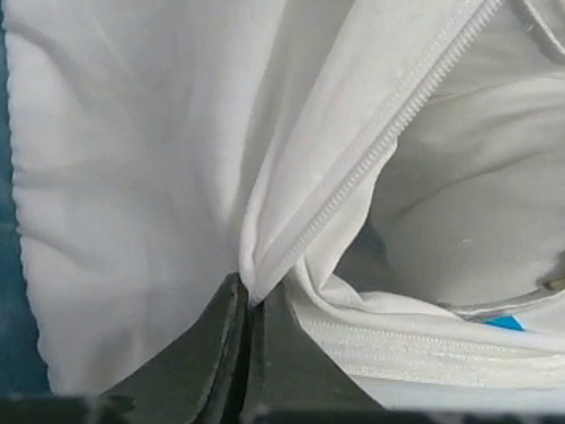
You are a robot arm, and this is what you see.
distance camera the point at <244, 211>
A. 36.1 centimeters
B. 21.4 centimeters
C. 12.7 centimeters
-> C
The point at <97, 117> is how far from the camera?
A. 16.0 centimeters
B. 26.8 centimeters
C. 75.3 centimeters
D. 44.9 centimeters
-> A
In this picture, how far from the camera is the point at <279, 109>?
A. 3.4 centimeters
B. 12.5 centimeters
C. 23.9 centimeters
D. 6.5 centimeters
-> B
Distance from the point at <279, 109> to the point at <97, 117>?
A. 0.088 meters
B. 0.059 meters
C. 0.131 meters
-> B
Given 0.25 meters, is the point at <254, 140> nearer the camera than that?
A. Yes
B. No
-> A
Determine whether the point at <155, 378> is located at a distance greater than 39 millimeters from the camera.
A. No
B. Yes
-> B
